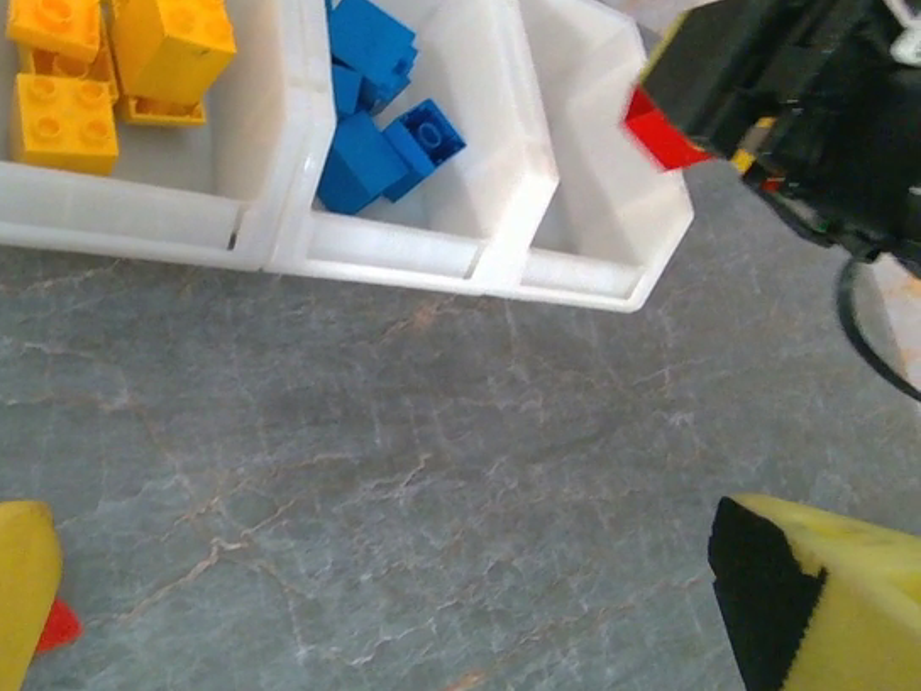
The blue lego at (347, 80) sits 24.9 centimeters from the gripper's fingertips.
